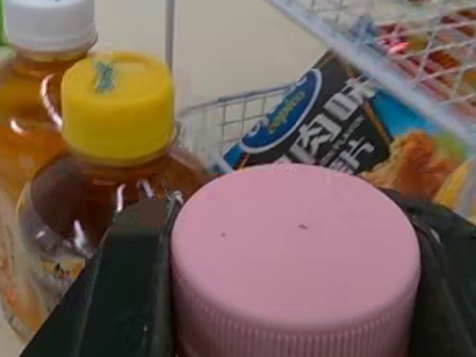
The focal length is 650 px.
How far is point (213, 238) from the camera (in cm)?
8.0
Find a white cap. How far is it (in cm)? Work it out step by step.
Pixel: (48, 7)
Edges: (4, 11), (92, 11)
Span in pixels = 92 - 4 = 88 px
True span ≈ 2.7 cm
Depth = focal length · true span / span in pixels = 650 · 2.7 / 88 = 19.9 cm
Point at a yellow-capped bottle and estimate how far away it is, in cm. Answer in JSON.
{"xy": [125, 159], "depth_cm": 16.8}
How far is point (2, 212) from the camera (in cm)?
23.5
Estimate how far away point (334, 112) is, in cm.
28.1
